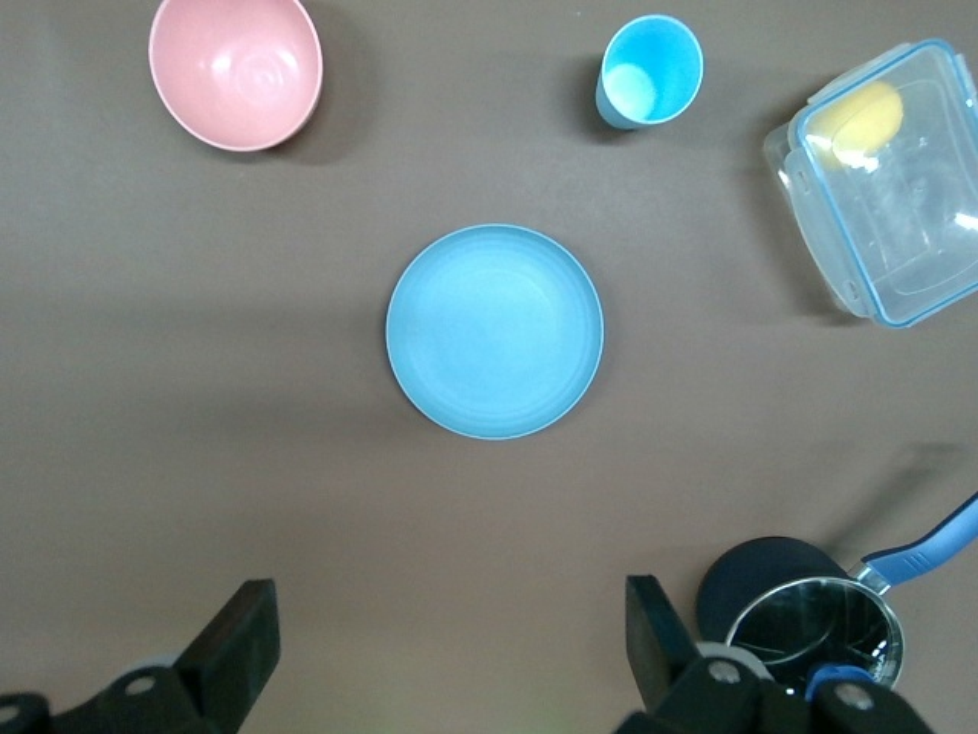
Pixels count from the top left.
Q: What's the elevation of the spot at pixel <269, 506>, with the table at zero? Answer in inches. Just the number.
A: 0.0
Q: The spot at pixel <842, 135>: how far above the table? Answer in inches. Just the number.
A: 2.2
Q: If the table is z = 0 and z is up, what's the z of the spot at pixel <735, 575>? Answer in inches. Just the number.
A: 1.5
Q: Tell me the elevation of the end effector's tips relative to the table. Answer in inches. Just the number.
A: 16.1
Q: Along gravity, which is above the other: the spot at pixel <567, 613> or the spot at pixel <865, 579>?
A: spot at pixel <865, 579>
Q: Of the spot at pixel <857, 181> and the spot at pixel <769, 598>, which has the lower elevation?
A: spot at pixel <857, 181>
